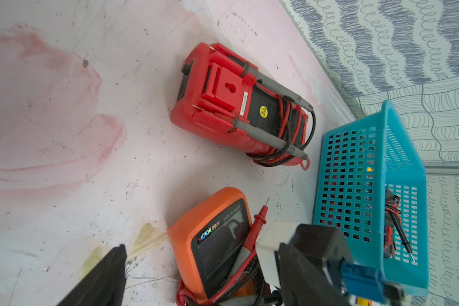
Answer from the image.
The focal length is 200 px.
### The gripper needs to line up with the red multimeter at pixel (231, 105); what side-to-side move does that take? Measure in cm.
Right: 2.6 centimeters.

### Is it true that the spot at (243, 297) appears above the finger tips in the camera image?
No.

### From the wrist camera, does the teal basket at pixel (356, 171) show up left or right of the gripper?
Right.

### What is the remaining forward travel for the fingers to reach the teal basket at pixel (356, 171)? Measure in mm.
Approx. 211 millimeters.

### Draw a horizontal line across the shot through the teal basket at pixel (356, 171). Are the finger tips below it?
Yes.

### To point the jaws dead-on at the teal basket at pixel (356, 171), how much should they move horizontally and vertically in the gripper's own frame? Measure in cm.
Right: 24.8 centimeters; down: 9.9 centimeters.

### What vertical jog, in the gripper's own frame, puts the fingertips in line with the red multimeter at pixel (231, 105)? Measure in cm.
Up: 3.0 centimeters.

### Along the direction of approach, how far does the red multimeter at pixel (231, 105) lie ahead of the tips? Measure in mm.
Approx. 125 millimeters.

